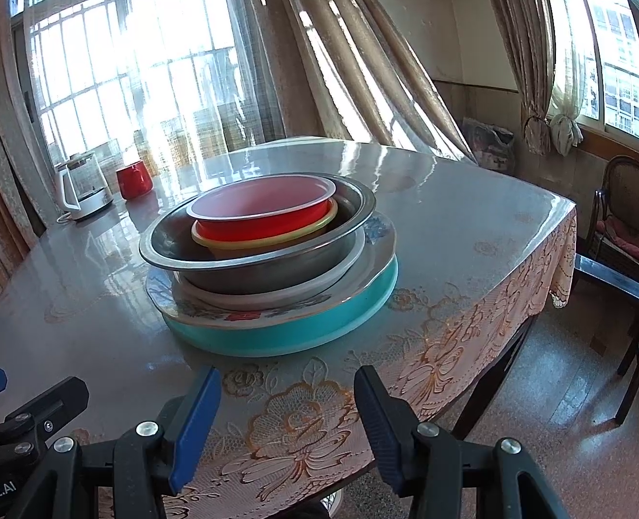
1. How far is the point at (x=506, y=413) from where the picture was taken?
About 34.1 in
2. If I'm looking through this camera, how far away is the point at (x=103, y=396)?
About 6.0 in
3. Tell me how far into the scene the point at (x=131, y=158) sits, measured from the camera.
About 40.4 in
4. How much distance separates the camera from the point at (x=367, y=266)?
About 7.6 in
